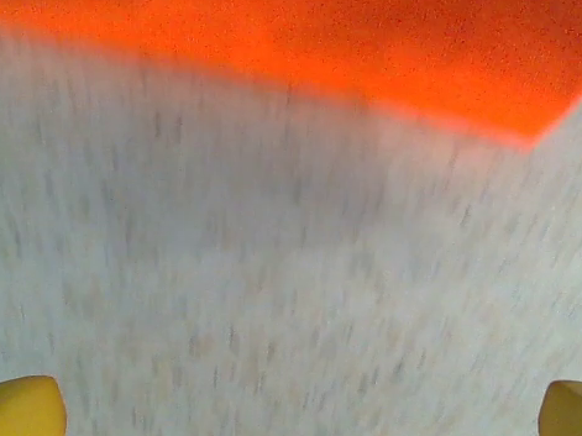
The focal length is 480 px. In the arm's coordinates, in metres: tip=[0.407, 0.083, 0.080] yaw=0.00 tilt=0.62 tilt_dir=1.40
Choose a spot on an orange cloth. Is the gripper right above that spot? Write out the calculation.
Orange cloth: at (481, 30)
Spot straight below the gripper: (276, 362)
Error right in the picture ~ 0.059 m
Error up in the picture ~ 0.101 m
Picture right, in the arm's axes = (cos(yaw), sin(yaw)) = (cos(0.00), sin(0.00)) = (1.000, 0.000)
Picture up, in the arm's axes = (-sin(yaw), cos(yaw)) = (0.000, 1.000)
Move = error right * picture right + error up * picture up = 0.059 * (1.000, 0.000) + 0.101 * (0.000, 1.000) = (0.059, 0.101) m
Target = tip + move = (0.407, 0.083) + (0.059, 0.101) = (0.466, 0.184) m
Length of the move = sqrt(0.059**2 + 0.101**2) = 0.117 m
Lined up (within 0.02 m)? 0.117 >= 0.02, so no
